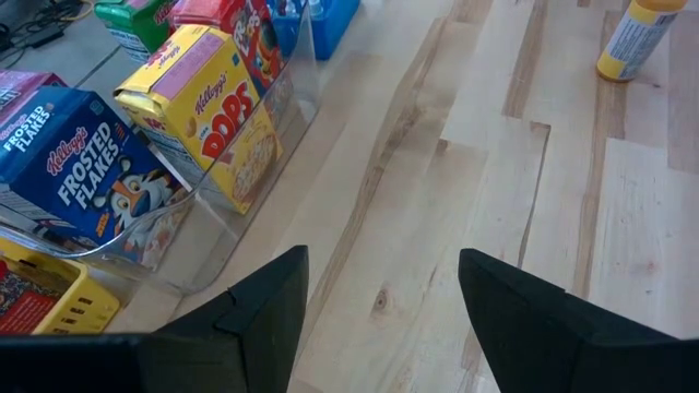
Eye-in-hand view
After spinning the image half a turn, is the yellow-capped bottle at (625, 63) on the left-hand side?
Yes.
Is the blue box at (85, 179)'s pixel x-coordinate greater than half the image width?
No.
Relative to the yellow box at (188, 97), is steering to the left a move toward or away from it?
Toward.
